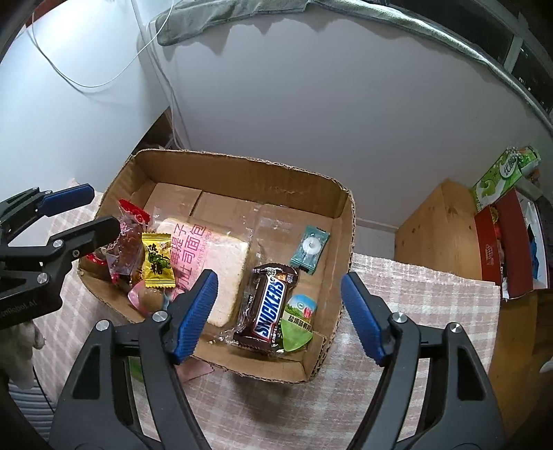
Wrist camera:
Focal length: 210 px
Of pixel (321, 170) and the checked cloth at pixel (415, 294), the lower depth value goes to the checked cloth at pixel (415, 294).
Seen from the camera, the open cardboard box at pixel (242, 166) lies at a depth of 20.2 centimetres.
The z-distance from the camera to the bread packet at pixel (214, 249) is 17.5 centimetres.
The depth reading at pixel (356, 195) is 79.4 centimetres.
